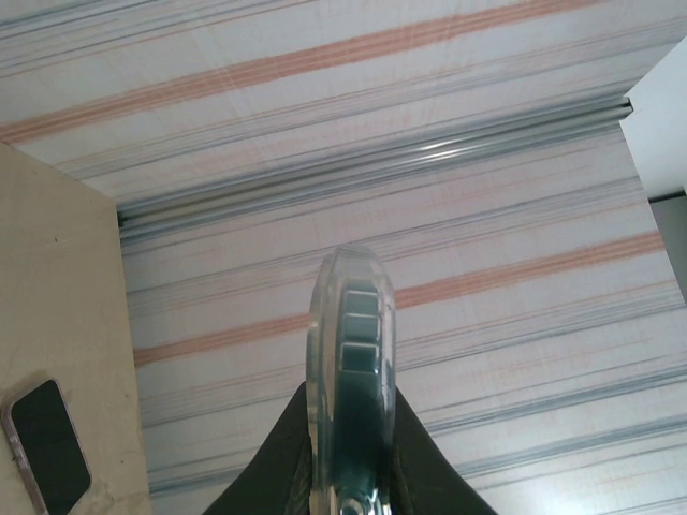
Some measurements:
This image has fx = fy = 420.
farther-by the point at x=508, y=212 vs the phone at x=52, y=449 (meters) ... 0.30
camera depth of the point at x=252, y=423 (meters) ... 0.72
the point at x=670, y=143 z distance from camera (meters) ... 1.24
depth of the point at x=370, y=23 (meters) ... 0.45
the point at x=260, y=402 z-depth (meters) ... 0.72
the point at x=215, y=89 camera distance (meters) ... 0.50
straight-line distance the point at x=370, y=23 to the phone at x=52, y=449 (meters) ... 0.59
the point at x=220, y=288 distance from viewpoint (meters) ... 0.76
